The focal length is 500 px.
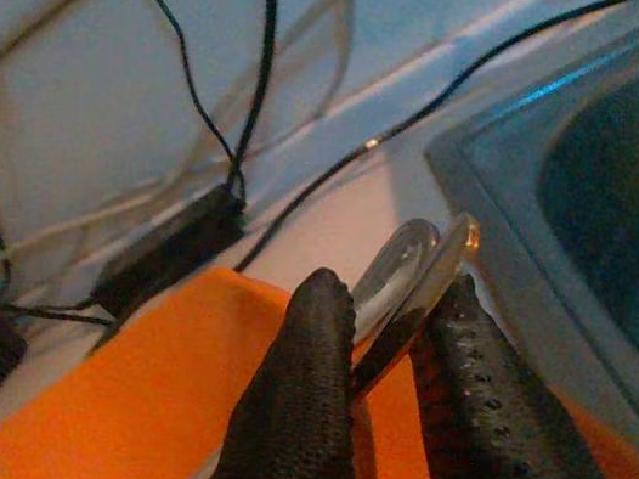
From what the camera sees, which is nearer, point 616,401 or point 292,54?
point 616,401

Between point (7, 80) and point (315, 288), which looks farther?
point (7, 80)

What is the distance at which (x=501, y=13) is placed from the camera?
13.54 inches

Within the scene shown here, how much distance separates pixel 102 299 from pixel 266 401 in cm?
36.7

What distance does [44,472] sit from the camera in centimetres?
18.7

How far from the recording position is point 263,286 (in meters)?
0.172

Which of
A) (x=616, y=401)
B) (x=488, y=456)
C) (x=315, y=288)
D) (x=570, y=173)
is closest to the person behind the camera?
(x=488, y=456)

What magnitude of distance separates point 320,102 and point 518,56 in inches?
5.79

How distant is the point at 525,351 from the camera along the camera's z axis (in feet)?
0.541

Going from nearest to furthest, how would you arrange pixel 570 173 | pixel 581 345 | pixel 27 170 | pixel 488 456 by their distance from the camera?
pixel 488 456 < pixel 581 345 < pixel 570 173 < pixel 27 170

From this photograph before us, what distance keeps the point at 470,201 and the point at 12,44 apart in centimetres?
32.4

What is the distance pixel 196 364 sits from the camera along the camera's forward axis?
0.599 ft

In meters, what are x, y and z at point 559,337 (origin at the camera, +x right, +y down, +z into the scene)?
(0.082, 0.034, 0.163)

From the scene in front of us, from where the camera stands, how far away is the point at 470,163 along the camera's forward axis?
28.3cm

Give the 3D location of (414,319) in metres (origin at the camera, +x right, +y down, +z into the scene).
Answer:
(0.016, 0.013, 0.079)

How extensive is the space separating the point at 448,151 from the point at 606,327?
0.560 ft

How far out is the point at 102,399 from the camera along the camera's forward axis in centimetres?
19.6

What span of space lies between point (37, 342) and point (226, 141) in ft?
0.883

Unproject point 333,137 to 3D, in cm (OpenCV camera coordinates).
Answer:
(1.1, -7.8, 38.1)

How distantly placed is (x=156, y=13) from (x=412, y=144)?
0.191 metres

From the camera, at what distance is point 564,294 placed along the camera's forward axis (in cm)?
17.7

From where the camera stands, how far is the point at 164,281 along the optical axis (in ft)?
1.251

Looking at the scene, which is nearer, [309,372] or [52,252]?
[309,372]
